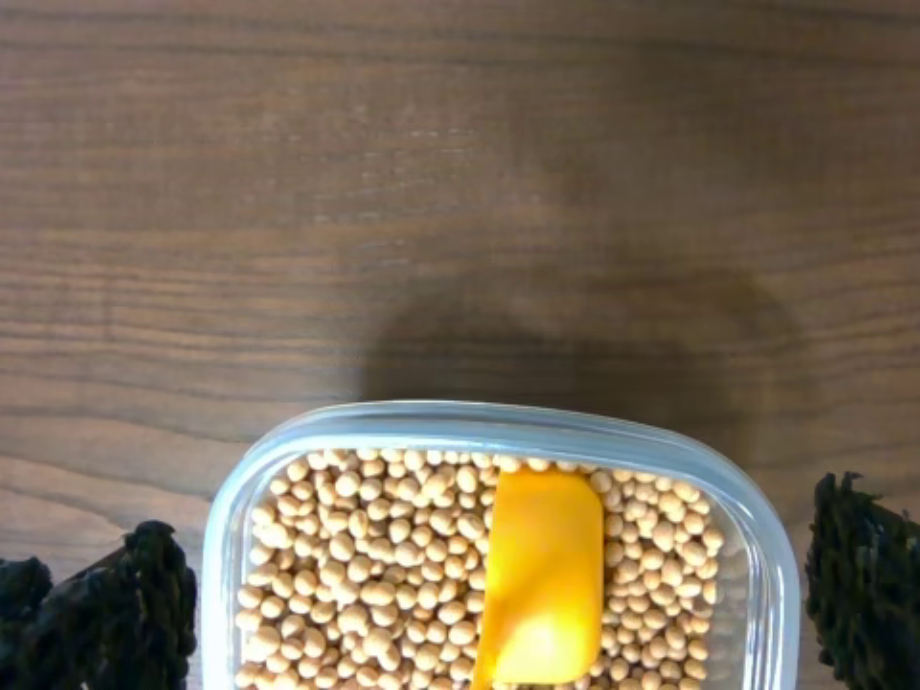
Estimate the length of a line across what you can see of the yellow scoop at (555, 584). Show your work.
Actual span: about 3.2 cm
Opposite edges: (488, 576), (602, 590)
Apparent span = sqrt((602 - 488)^2 + (590 - 576)^2) = 115 px
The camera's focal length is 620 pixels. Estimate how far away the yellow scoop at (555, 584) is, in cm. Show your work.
Distance from the camera = focal length * actual span / apparent span = 620 * 3.2 / 115 = 17.3 cm
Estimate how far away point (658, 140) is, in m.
0.22
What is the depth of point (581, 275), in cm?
22.6
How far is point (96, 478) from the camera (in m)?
0.25
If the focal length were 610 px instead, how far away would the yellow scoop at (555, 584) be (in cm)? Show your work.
Distance from the camera = focal length * actual span / apparent span = 610 * 3.2 / 115 = 17.0 cm
